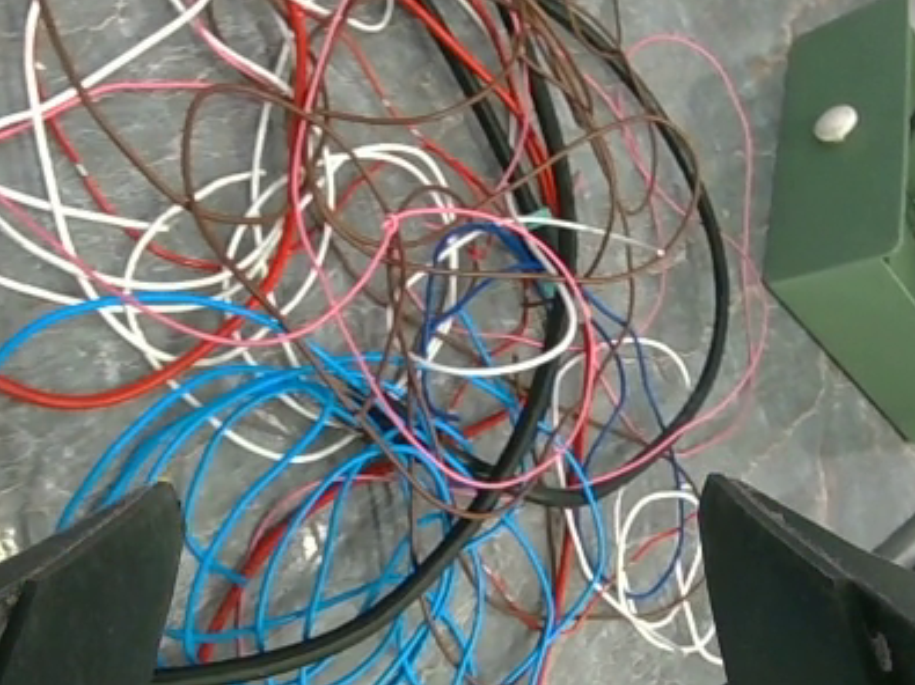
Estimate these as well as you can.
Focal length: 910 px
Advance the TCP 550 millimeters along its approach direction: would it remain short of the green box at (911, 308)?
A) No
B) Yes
A

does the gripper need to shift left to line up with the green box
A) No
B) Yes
A

